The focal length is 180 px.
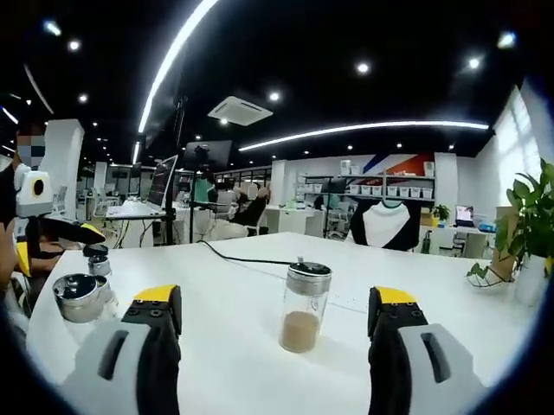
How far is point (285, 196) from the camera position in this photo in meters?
5.793

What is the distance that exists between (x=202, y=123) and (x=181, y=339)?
14.999 ft

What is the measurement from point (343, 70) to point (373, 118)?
1690mm

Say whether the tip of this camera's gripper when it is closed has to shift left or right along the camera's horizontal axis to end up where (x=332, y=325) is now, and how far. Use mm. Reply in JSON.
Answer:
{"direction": "right", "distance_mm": 86}

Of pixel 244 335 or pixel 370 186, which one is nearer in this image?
pixel 244 335

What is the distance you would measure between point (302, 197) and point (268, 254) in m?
5.222

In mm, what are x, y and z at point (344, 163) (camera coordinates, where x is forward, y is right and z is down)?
(4977, 2019, -1278)

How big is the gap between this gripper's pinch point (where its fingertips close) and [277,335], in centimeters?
17.3

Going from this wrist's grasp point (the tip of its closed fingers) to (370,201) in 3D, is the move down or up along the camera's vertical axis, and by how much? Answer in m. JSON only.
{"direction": "up", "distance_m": 0.091}

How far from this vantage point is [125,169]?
4.205 metres

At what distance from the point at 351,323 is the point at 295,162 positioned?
5.828 m

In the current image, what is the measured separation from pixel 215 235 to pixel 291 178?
4.210m

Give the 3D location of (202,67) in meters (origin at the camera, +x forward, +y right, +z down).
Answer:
(1.911, -1.039, -2.035)

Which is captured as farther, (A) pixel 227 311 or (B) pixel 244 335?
(A) pixel 227 311

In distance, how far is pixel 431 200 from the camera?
3154 mm

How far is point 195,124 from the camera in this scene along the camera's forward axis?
3873 millimetres

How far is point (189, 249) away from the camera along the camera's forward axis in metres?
0.614

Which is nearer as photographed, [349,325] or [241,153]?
[349,325]

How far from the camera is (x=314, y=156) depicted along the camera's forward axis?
5665 millimetres

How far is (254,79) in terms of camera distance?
91.99 inches

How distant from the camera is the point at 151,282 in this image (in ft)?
1.062

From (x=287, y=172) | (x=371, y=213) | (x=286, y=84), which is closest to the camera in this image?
(x=371, y=213)

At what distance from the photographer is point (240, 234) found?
85.52 inches

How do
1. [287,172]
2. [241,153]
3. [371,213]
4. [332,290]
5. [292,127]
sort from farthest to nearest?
[287,172] → [241,153] → [292,127] → [371,213] → [332,290]

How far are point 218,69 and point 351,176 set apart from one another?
426.1 cm

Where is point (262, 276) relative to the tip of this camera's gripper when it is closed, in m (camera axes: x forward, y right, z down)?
(0.333, -0.044, 0.127)

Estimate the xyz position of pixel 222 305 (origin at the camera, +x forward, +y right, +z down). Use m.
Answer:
(0.298, -0.097, 0.184)
